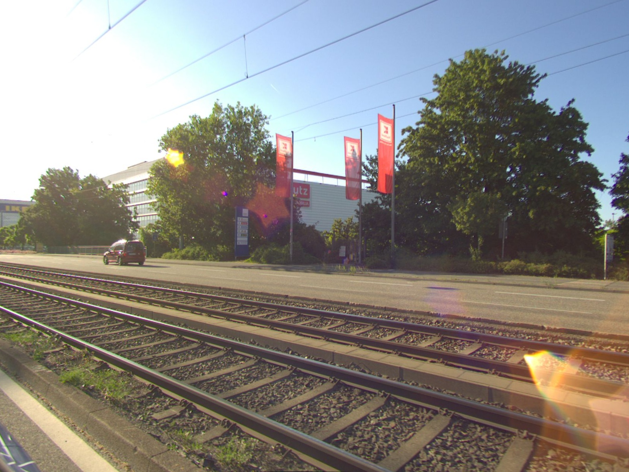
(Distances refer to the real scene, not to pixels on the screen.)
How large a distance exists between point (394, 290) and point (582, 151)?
1615 centimetres

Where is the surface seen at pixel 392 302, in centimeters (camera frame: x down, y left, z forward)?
(176, -213, 1074)

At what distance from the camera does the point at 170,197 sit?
3829 cm

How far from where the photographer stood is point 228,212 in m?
41.9

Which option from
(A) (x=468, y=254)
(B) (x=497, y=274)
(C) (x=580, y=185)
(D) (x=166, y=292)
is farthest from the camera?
(A) (x=468, y=254)

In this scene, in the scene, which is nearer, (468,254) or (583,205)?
(583,205)

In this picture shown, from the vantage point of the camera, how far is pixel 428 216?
88.8ft

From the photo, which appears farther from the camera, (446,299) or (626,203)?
(626,203)

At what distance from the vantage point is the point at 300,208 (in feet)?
137

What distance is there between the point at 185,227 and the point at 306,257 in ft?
48.1

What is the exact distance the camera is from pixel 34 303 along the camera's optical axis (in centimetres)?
1126

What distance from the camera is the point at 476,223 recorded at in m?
20.0

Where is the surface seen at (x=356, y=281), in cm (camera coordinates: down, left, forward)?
(212, -203, 1917)

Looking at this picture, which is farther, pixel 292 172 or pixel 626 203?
pixel 292 172

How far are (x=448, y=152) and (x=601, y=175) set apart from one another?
8.22 meters

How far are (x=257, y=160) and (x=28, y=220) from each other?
54432mm

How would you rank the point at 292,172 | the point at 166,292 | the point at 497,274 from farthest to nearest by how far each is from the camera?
the point at 292,172
the point at 497,274
the point at 166,292

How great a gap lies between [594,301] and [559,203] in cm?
1219

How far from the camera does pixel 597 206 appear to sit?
2359 cm

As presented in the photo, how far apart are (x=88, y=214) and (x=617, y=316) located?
7584cm

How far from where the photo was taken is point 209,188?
3354 centimetres

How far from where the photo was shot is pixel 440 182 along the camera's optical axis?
85.1 ft

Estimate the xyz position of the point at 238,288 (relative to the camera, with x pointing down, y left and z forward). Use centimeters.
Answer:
(186, 277, 1431)
